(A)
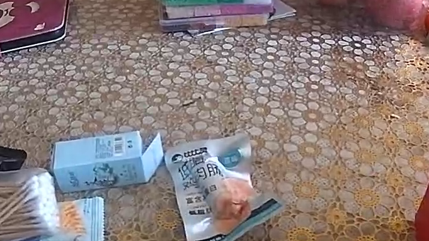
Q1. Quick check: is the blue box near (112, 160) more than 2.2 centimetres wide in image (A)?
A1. Yes

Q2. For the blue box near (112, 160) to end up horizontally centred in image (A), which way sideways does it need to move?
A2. right

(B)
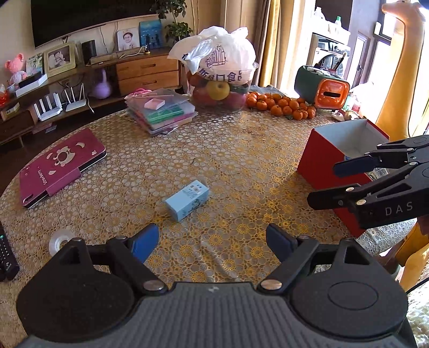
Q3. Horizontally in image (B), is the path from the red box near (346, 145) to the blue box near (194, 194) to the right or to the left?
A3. left

